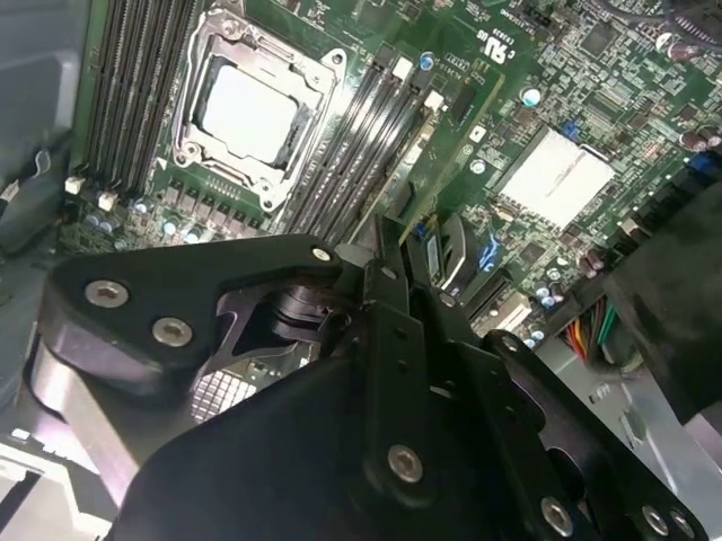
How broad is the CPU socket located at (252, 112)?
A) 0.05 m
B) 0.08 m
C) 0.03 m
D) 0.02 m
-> B
